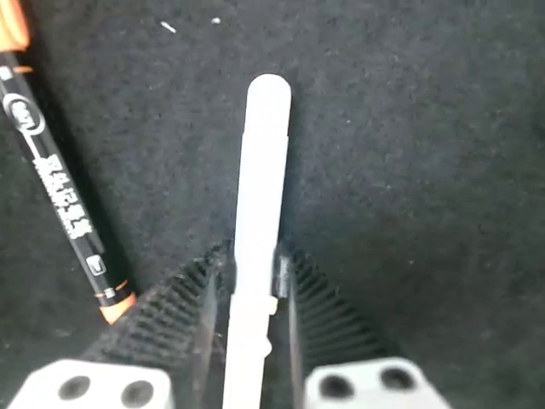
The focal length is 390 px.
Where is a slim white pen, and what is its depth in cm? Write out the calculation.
Pixel: (262, 179)
Edges: (234, 240), (276, 243)
Apparent size = √((276 − 234)² + (243 − 240)²) = 42 px
Actual size ≈ 1.4 cm
Depth = focal length × actual size ÷ apparent size = 390 × 1.4 ÷ 42 = 13.0 cm
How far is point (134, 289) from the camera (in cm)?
13.7
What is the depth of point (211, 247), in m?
0.13
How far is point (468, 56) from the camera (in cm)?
10.5
